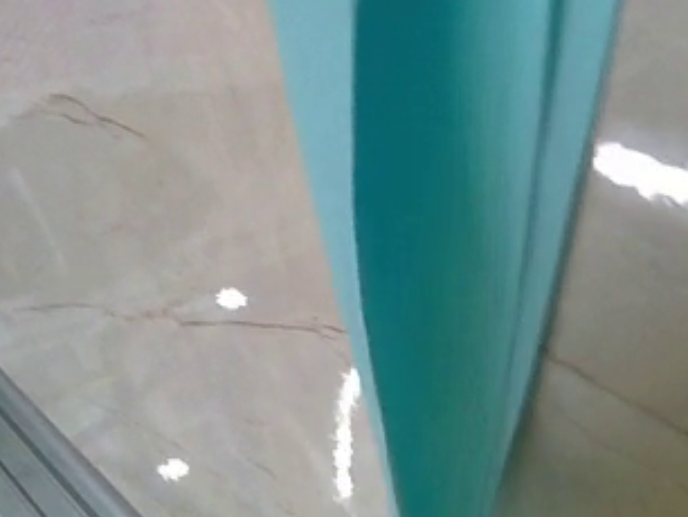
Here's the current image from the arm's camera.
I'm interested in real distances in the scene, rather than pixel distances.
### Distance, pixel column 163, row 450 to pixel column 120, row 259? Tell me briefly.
They're about 4.0 cm apart.

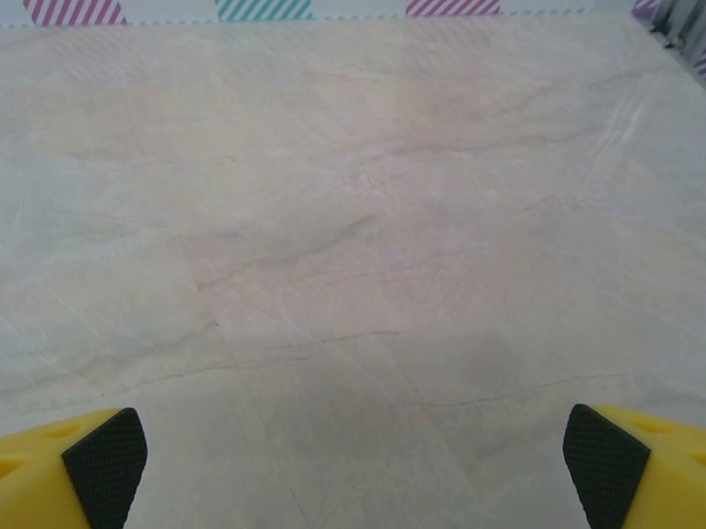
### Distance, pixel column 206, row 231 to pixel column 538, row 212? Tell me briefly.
They're about 17.7 cm apart.

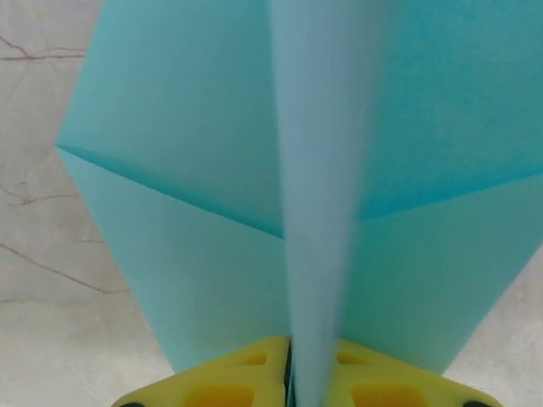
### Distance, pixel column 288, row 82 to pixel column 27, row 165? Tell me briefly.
They're about 5.6 cm apart.

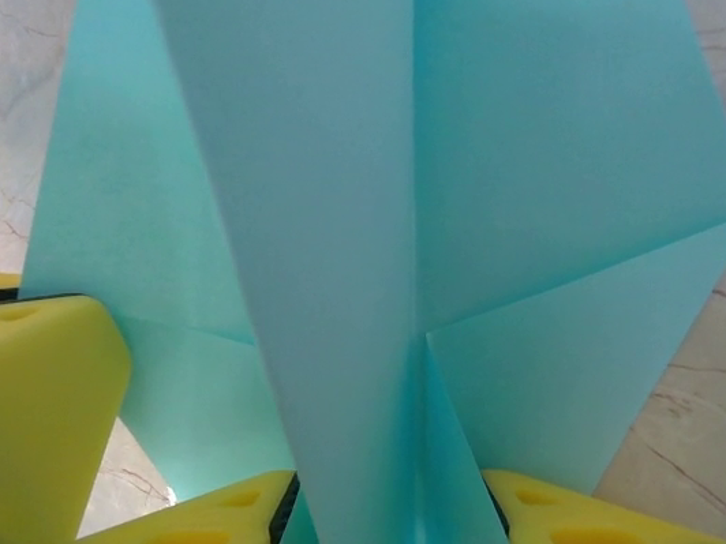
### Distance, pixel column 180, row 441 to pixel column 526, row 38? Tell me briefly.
They're about 8.8 cm apart.

